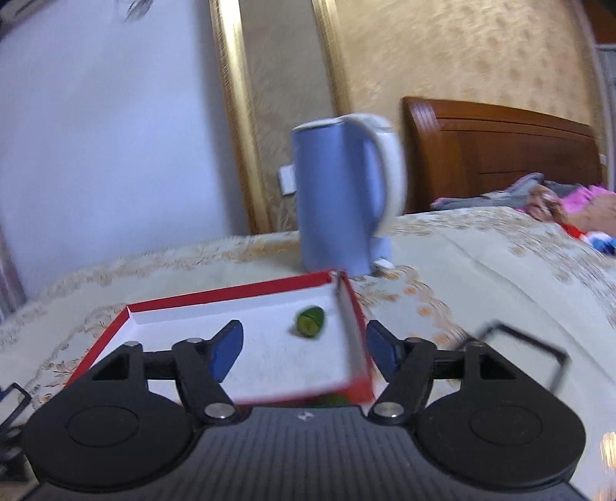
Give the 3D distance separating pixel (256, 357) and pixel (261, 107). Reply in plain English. Between pixel (256, 357) and pixel (261, 107), the distance is 81.4cm.
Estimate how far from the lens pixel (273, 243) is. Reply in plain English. Relative to the camera, pixel (273, 243) sits at a depth of 63.5cm.
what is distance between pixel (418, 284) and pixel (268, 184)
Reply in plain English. The actual distance between pixel (418, 284) and pixel (268, 184) is close to 67.5cm.
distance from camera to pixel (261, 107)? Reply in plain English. The camera sees pixel (261, 107) at a depth of 83.9cm.
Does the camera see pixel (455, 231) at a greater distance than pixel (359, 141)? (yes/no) Yes.
